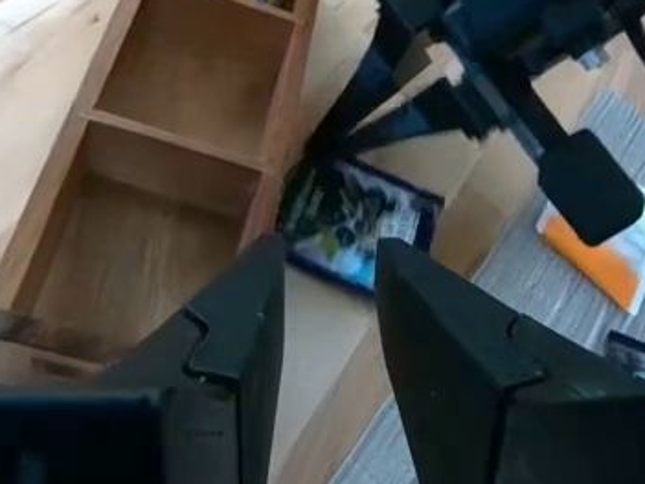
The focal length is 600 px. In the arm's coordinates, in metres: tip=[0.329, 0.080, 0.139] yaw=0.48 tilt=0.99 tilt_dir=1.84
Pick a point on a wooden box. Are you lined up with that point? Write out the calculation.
Wooden box: at (155, 197)
Spot straight below the gripper: (205, 421)
Gap right in the image ≈ -0.030 m
Gap up in the image ≈ 0.082 m
Image right, in the arm's axes = (cos(yaw), sin(yaw)) = (cos(0.48), sin(0.48)) = (0.887, 0.462)
Image up, in the arm's axes = (-sin(yaw), cos(yaw)) = (-0.462, 0.887)
Move = gap right × image right + gap up × image up = -0.030 × (0.887, 0.462) + 0.082 × (-0.462, 0.887) = (-0.064, 0.059) m
Goal = tip + move = (0.329, 0.080) + (-0.064, 0.059) = (0.265, 0.139) m
Distance to move = √((-0.064)² + 0.059²) = 0.087 m
Lined up (within 0.02 m)? 0.087 ≥ 0.02, so no
